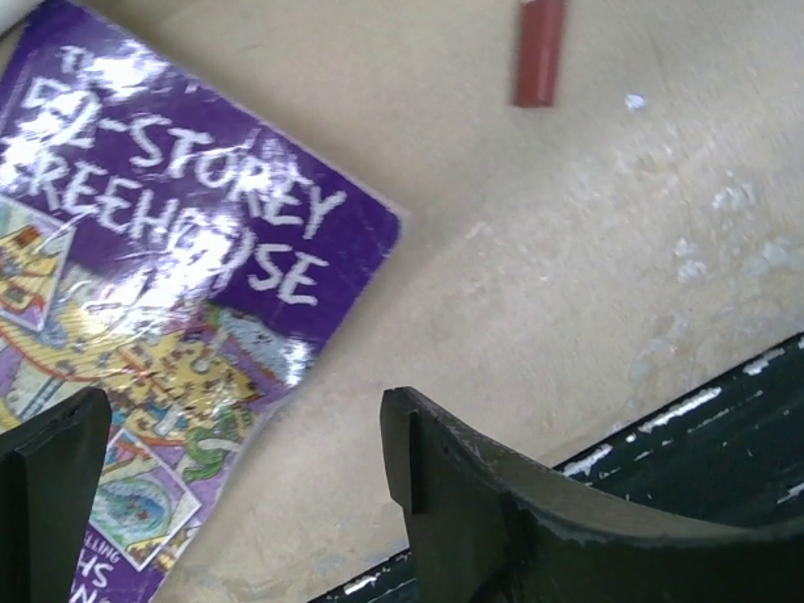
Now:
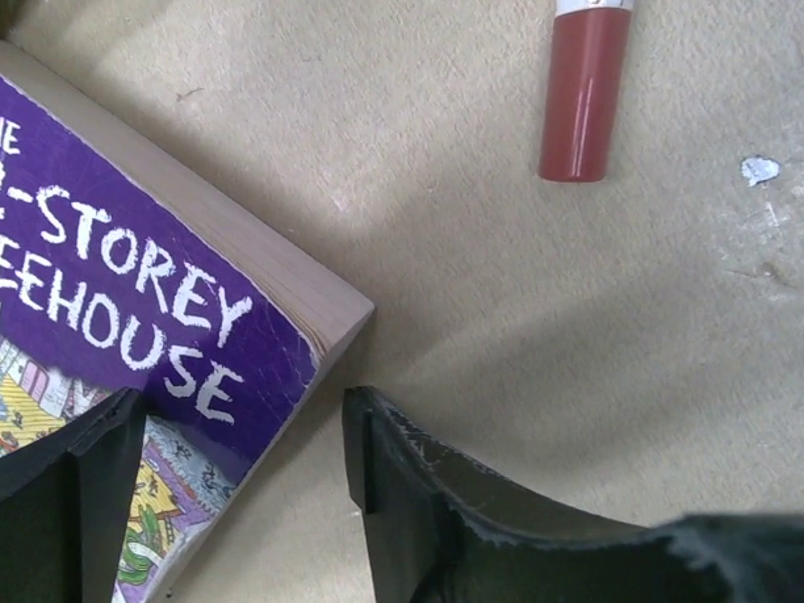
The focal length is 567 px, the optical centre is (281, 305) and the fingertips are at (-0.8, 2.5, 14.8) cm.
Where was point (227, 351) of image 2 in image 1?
[315, 242]
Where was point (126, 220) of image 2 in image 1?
[227, 140]
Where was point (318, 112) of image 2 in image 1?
[358, 64]
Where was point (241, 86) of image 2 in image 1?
[295, 42]
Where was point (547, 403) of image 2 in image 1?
[520, 268]
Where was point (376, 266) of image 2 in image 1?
[400, 178]
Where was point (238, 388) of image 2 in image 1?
[322, 271]
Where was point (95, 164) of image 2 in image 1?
[203, 94]
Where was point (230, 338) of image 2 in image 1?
[320, 229]
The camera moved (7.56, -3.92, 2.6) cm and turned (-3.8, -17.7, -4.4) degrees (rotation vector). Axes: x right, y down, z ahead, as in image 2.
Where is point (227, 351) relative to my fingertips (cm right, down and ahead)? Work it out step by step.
Match in image 1: (315, 242)
Lens distortion: small
Without the rotation = (315, 242) rotated by (3.8, 17.7, 4.4) degrees = (508, 208)
Disparity in x = 508 − 227 = 281 px
Pixels from centre = 508 − 281 = 227 px
Depth = (focal length × move right − pixels from centre × move ahead) ÷ disparity = (567 × 7.56 − 227 × 2.6) ÷ 281 = (4286.52 − 590.2) ÷ 281 = 3696.32 ÷ 281 = 13.2 cm
Right of the camera = (x − centre x) × depth ÷ focal length = (227 − 281) × 13.2 ÷ 567 = -1.3 cm
Down from the camera = (y − centre y) × depth ÷ focal length = (351 − 305) × 13.2 ÷ 567 = 1.1 cm
From the fingertips = (right, down, depth) − fingertips = (-1.3, 1.1, 13.2) − (-0.8, 2.5, 14.8) = (-0.5, -1.4, -1.6) cm
Between the fingers? no
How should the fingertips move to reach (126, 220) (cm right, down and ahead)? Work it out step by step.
Match in image 1: (227, 140)
Lens distortion: small
Without the rotation = (227, 140) rotated by (3.8, 17.7, 4.4) degrees = (420, 97)
Disparity in x = 420 − 126 = 294 px
Pixels from centre = 420 − 281 = 139 px
Depth = (focal length × move right − pixels from centre × move ahead) ÷ disparity = (567 × 7.56 − 139 × 2.6) ÷ 294 = (4286.52 − 361.4) ÷ 294 = 3925.12 ÷ 294 = 13.4 cm
Right of the camera = (x − centre x) × depth ÷ focal length = (126 − 281) × 13.4 ÷ 567 = -3.7 cm
Down from the camera = (y − centre y) × depth ÷ focal length = (220 − 305) × 13.4 ÷ 567 = -2.0 cm
From the fingertips = (right, down, depth) − fingertips = (-3.7, -2.0, 13.4) − (-0.8, 2.5, 14.8) = (-2.9, -4.5, -1.4) cm
Between the fingers? no
